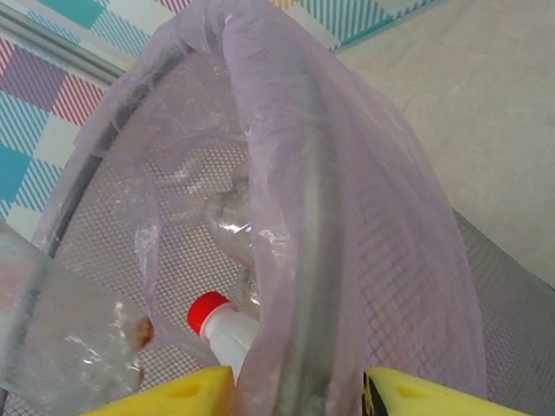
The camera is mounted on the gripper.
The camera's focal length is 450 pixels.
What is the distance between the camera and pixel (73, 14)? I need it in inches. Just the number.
29.3

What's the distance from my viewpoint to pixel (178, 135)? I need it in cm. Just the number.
25.3

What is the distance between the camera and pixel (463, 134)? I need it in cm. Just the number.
41.5

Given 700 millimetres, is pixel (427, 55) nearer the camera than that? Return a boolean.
true

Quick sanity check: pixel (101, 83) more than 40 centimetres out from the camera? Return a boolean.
true

